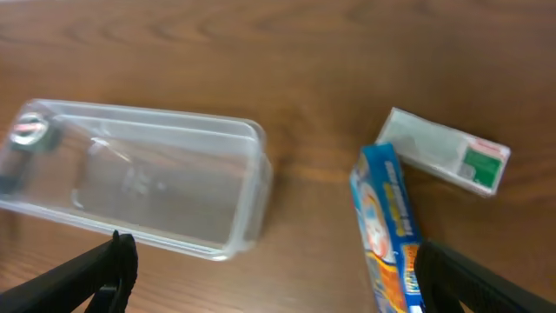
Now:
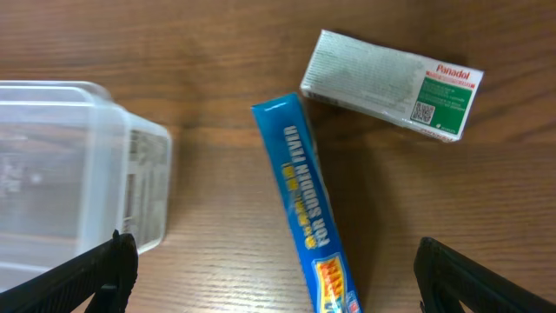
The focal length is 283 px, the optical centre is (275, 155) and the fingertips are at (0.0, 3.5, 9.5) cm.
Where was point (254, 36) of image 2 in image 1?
[340, 106]
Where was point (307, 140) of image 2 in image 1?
[398, 171]
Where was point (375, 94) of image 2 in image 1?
[431, 154]
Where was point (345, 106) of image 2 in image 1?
[407, 161]
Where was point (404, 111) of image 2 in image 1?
[452, 168]
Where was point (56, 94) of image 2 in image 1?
[225, 126]
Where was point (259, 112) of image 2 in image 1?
[367, 150]
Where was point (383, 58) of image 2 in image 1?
[438, 131]
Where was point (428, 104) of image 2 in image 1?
[470, 166]
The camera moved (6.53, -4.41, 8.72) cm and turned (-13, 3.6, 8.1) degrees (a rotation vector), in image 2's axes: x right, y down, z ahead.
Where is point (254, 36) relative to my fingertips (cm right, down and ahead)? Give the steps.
Match in image 1: (340, 106)
Lens distortion: small
Corrected for the turn = (340, 106) rotated by (13, -3.6, -8.1) degrees = (313, 29)
Parallax in x = 313 - 254 = 59 px
Pixels from centre = 313 - 275 = 38 px
Depth = (focal length * move right - pixels from centre * move ahead) / parallax = (283 * 6.53 - 38 * 8.72) / 59 = (1847.99 - 331.36) / 59 = 1516.63 / 59 = 25.7 cm
Right of the camera = (x - centre x) * depth / focal length = (254 - 275) * 25.7 / 283 = -1.9 cm
Down from the camera = (y - centre y) * depth / focal length = (36 - 155) * 25.7 / 283 = -10.8 cm
Offset = (right, down, depth) - fingertips = (-1.9, -10.8, 25.7) - (0.0, 3.5, 9.5) = (-1.9, -14.3, 16.2) cm
If I closed now, would that point be between the fingertips? no
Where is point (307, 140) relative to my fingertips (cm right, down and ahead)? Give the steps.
Match in image 1: (398, 171)
Lens distortion: small
Corrected for the turn = (398, 171) rotated by (13, -3.6, -8.1) degrees = (376, 91)
Parallax in x = 376 - 307 = 69 px
Pixels from centre = 376 - 275 = 101 px
Depth = (focal length * move right - pixels from centre * move ahead) / parallax = (283 * 6.53 - 101 * 8.72) / 69 = (1847.99 - 880.72) / 69 = 967.27 / 69 = 14.0 cm
Right of the camera = (x - centre x) * depth / focal length = (307 - 275) * 14.0 / 283 = 1.6 cm
Down from the camera = (y - centre y) * depth / focal length = (140 - 155) * 14.0 / 283 = -0.7 cm
Offset = (right, down, depth) - fingertips = (1.6, -0.7, 14.0) - (0.0, 3.5, 9.5) = (1.6, -4.2, 4.5) cm
If I closed now, would that point be between the fingertips? no
